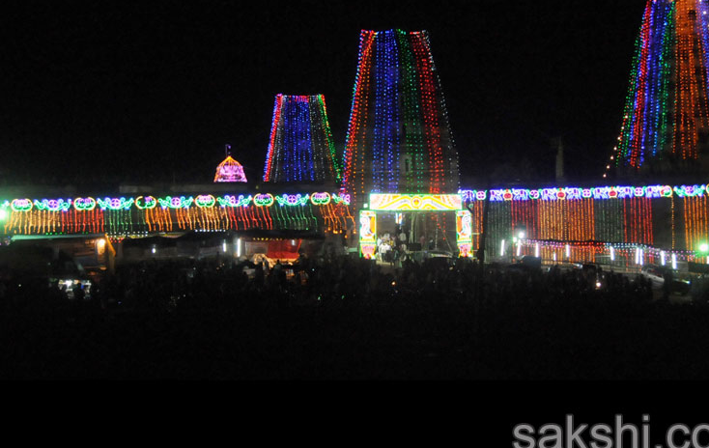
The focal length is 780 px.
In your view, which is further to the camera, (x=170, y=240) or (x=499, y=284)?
(x=170, y=240)

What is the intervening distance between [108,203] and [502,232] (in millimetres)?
14124

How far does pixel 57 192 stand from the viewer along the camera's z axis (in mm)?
28397

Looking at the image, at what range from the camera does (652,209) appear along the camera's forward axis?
26.4m

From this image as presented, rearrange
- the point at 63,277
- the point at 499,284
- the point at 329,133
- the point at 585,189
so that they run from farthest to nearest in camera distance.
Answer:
the point at 329,133 → the point at 585,189 → the point at 63,277 → the point at 499,284

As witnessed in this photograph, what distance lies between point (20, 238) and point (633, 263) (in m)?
18.2

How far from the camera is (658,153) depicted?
26.9 m

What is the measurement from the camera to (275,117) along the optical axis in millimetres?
37294

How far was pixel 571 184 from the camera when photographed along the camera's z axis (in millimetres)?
27743

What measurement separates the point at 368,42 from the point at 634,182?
33.4 feet

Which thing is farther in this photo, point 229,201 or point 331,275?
point 229,201

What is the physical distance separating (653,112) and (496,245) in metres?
7.16

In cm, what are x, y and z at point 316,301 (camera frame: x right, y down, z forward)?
(-59, 120, 1212)

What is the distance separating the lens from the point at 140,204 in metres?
27.7

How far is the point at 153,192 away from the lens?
94.4 ft

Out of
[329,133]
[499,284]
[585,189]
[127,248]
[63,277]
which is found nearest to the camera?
[499,284]

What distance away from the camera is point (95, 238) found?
65.5 ft

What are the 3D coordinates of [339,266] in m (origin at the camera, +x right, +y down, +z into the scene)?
(-0.30, 0.86, 15.58)

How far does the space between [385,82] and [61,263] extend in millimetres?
11851

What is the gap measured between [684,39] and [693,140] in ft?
11.0

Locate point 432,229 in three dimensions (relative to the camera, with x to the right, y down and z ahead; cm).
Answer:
(277, 19, 2783)

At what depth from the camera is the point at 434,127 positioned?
24.9m

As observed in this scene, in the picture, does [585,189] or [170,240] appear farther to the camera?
[585,189]
